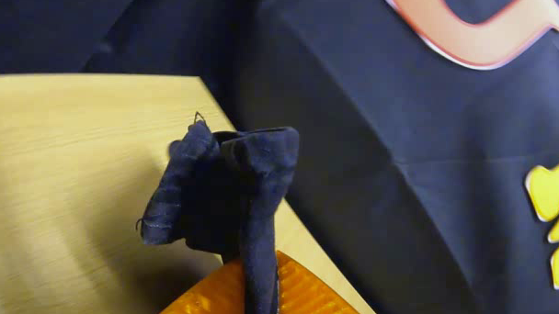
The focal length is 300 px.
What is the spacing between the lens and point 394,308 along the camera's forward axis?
1.370ft

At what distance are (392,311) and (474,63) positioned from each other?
46.6cm

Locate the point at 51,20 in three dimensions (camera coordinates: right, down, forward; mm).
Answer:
(-383, -253, 328)

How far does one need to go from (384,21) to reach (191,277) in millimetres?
400

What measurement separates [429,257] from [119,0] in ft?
2.220

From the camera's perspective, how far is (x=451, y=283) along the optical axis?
0.369 meters

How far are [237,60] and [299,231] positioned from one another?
29.2 centimetres

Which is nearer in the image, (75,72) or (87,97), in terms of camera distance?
(87,97)

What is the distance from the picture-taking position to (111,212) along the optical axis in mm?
192

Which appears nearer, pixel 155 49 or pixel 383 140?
pixel 383 140

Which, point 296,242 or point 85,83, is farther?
point 296,242

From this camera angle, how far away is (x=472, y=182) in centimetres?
33.7

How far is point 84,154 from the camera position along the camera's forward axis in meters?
0.200

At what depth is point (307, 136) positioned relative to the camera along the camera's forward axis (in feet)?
1.300

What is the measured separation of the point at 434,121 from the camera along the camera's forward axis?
34.2 cm

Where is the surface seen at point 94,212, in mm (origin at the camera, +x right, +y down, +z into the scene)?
(-133, 48, 180)

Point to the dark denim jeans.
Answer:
[233, 190]

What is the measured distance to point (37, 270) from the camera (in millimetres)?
120
